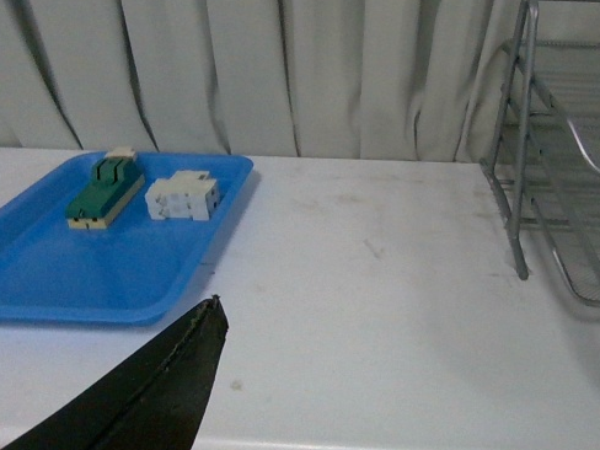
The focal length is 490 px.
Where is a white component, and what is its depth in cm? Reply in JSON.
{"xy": [188, 193], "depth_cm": 57.6}
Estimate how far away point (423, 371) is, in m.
0.41
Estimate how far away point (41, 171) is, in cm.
70.3
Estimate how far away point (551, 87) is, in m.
0.67
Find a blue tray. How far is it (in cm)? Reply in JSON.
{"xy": [48, 272], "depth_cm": 51.4}
